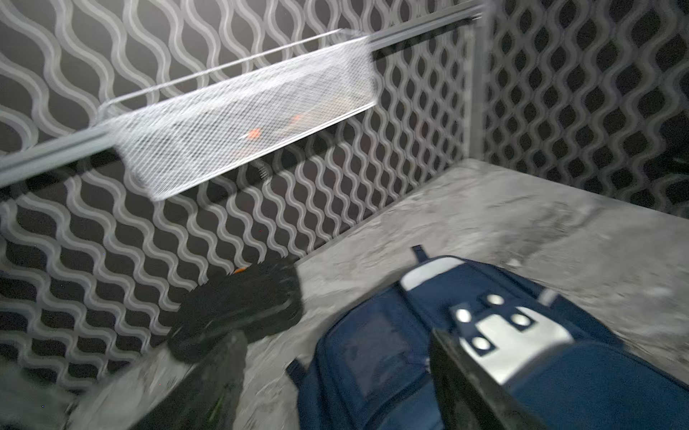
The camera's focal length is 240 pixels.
Compute the depth of the surface at (619, 56) in camera coordinates. Give it in inches. Round it. Just the number. 18
What's the distance to the surface at (460, 329) from the camera position in inches? Round it. Just the number. 12
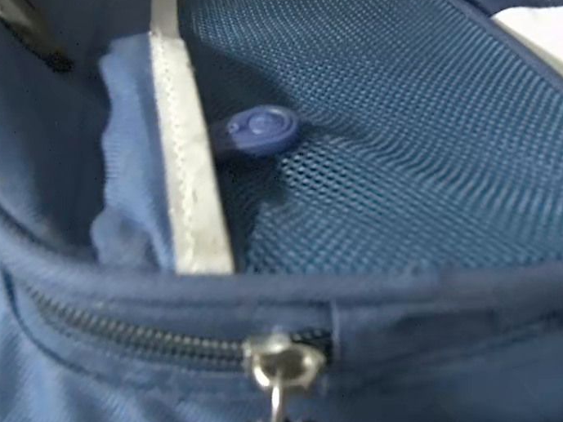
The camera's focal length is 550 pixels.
Compute the depth of the surface at (156, 310) in camera coordinates. Give it in inches. Round it. Just the number. 4
What's the distance to the surface at (110, 3) from the camera position in inches? Round it. Just the number. 7
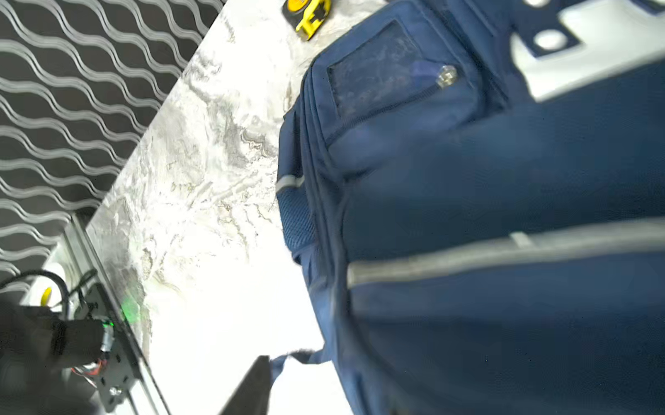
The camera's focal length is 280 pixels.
Compute the depth of the surface at (37, 97) in camera coordinates. Give it in inches. Round it. Just the number. 19
What's the distance to the surface at (391, 65) from the camera position in inches? Round it. Just the number. 10
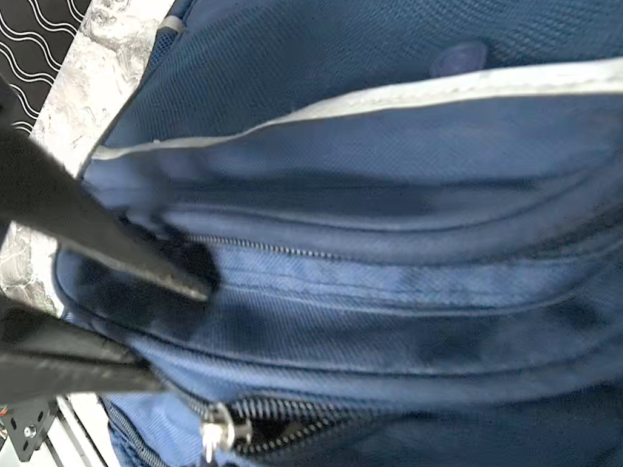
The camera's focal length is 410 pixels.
Compute the depth of the surface at (444, 231) in camera coordinates. Give it in inches. Round it. Just the number. 4
What's the distance to the surface at (112, 98) from the camera position in inches? Round it. Just the number. 18
